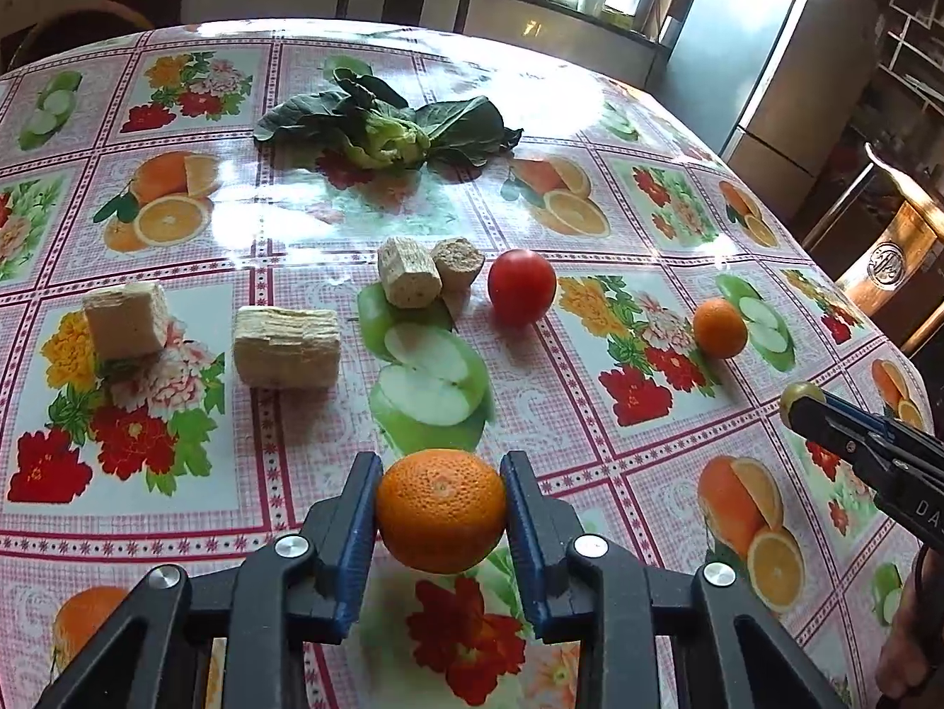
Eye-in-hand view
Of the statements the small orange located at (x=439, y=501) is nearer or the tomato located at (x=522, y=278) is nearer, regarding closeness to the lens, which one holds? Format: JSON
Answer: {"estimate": "the small orange is nearer"}
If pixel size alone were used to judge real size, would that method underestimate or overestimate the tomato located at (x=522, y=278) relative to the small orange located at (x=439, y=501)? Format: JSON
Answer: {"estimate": "underestimate"}
